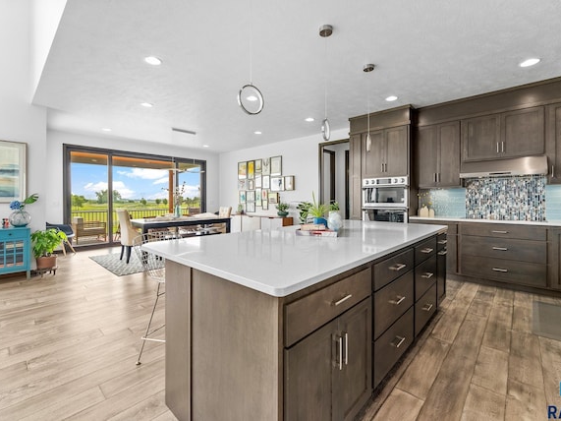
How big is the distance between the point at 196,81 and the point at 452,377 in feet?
12.6

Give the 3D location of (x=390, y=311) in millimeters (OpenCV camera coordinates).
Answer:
(669, 613, 1666)

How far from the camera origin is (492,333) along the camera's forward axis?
7.90 feet

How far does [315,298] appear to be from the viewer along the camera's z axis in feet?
3.51

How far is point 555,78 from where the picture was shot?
3309mm

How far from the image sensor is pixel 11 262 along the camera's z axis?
3.83 m

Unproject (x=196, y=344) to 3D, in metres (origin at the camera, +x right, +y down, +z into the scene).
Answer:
(-0.40, 0.64, 1.29)

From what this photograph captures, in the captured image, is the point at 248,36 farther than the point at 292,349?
Yes

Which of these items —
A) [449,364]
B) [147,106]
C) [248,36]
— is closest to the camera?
[449,364]

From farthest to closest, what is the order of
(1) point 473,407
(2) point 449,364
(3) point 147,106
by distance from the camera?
(3) point 147,106 > (2) point 449,364 > (1) point 473,407

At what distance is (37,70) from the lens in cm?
348

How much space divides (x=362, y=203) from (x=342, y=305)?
3949 mm

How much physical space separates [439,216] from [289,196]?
3439 millimetres

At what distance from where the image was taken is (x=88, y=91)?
3.70 metres

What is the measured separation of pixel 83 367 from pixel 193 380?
1.14 meters

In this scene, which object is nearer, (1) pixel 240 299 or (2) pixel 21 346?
(1) pixel 240 299

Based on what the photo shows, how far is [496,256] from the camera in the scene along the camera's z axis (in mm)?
3614

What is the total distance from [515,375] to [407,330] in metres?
0.72

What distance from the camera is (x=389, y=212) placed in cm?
463

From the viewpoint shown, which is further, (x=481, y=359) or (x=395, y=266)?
(x=481, y=359)

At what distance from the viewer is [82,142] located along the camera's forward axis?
619 centimetres

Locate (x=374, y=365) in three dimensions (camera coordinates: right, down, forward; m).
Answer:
(0.52, 0.86, 1.51)

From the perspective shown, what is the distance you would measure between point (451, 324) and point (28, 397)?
3.25 meters
